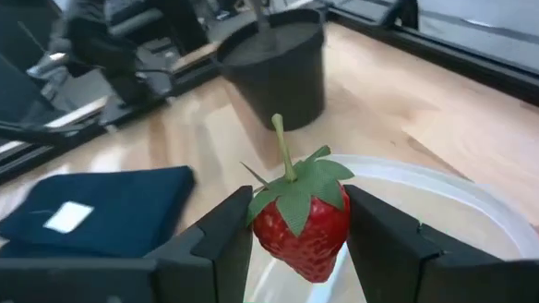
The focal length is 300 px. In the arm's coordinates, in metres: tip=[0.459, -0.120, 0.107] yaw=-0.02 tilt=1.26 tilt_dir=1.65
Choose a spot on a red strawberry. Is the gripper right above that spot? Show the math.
Red strawberry: pixel (301, 225)
Spot straight below the gripper: (298, 195)
Offset right in the image ~ 0.002 m
Offset up in the image ~ -0.021 m
Image right, in the arm's axes = (cos(yaw), sin(yaw)) = (cos(-0.02), sin(-0.02)) = (1.000, -0.020)
Image up, in the arm's axes = (-sin(yaw), cos(yaw)) = (0.020, 1.000)
Move = offset right * image right + offset up * image up = 0.002 * (1.000, -0.020) + (-0.021) * (0.020, 1.000) = (0.002, -0.021) m
Goal = tip + move = (0.459, -0.120) + (0.002, -0.021) = (0.461, -0.141) m
Length of the move = sqrt(0.002**2 + (-0.021)**2) = 0.021 m
Lined up (within 0.02 m)? 0.021 >= 0.02, so no
